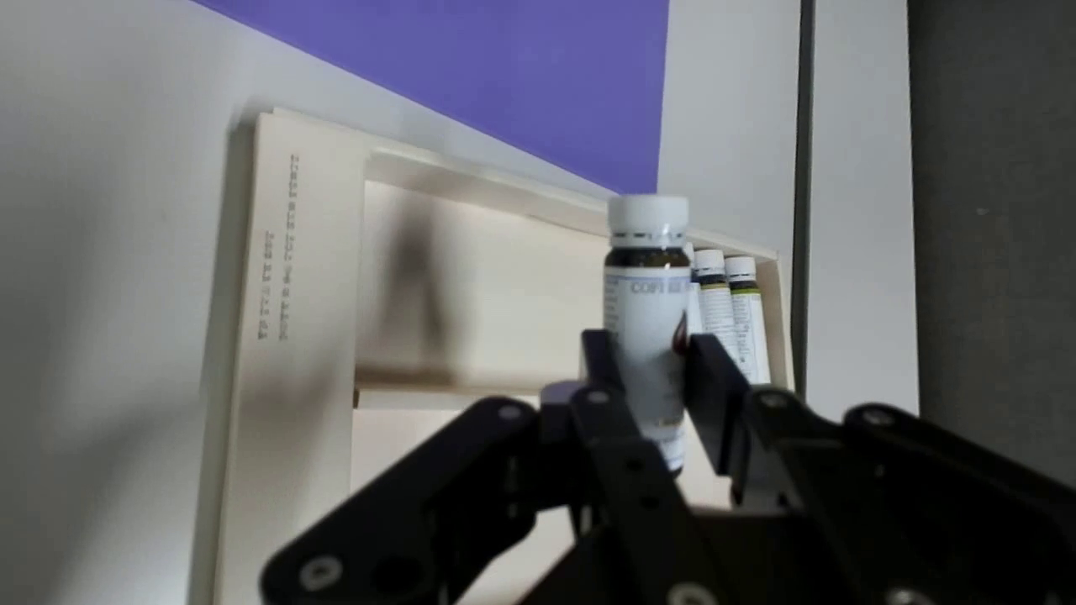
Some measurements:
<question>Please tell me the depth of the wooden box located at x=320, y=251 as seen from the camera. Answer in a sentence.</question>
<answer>From the lens, the wooden box located at x=320, y=251 is about 20.4cm away.</answer>
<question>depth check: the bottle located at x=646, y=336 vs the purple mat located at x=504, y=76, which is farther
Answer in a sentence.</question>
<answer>Between the bottle located at x=646, y=336 and the purple mat located at x=504, y=76, the greater distance from the camera belongs to the purple mat.</answer>
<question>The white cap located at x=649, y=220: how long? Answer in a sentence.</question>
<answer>End to end, the white cap located at x=649, y=220 spans about 2.2cm.</answer>
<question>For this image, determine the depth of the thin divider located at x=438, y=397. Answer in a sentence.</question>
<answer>The thin divider located at x=438, y=397 is at a depth of 22.5cm.</answer>
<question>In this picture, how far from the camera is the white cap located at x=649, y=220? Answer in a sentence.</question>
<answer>The distance between the lens and the white cap located at x=649, y=220 is 16.2cm.</answer>
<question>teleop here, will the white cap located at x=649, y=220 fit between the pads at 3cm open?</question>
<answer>Yes</answer>
